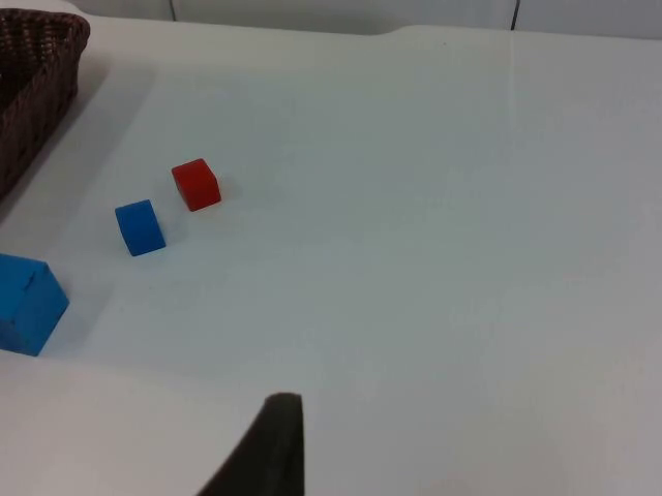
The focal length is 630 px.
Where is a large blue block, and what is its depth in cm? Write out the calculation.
Pixel: (26, 305)
Edges: (34, 259), (34, 355)
Size in the image = 355 - 259 = 96 px
Real size: about 6.8 cm
Distance from the camera = focal length * real size / size in the image = 630 * 6.8 / 96 = 44.6 cm
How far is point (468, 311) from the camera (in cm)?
46.9
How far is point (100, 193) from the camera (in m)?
0.56
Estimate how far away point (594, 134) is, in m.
0.60
